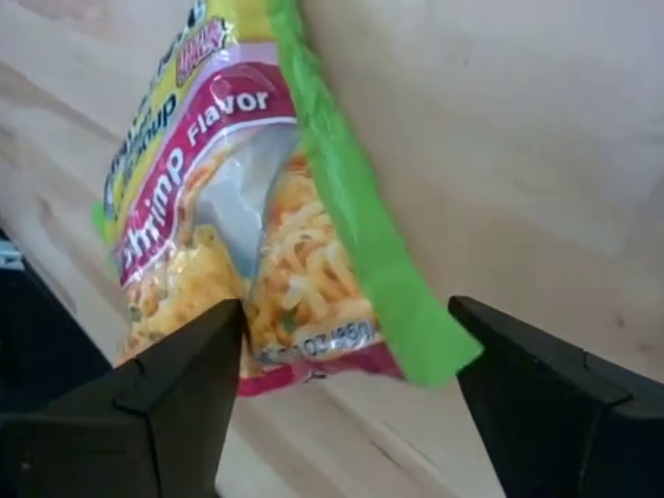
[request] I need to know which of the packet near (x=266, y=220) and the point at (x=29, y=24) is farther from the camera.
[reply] The point at (x=29, y=24).
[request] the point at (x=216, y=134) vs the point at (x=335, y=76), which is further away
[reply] The point at (x=335, y=76).
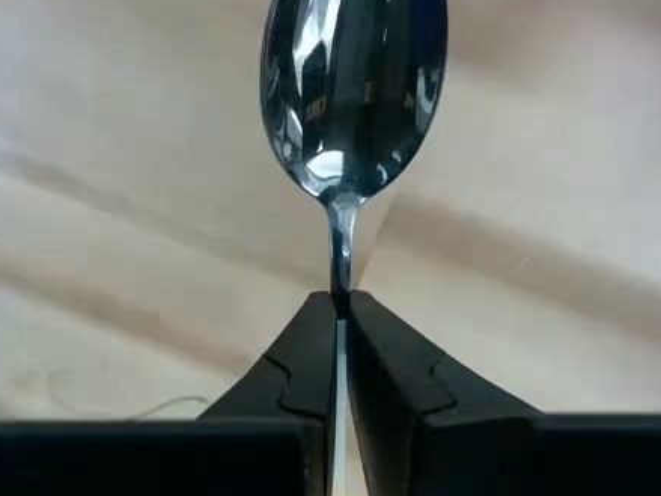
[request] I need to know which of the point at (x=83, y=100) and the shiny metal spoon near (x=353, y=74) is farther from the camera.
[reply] The point at (x=83, y=100).
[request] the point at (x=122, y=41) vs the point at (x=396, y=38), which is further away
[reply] The point at (x=122, y=41).
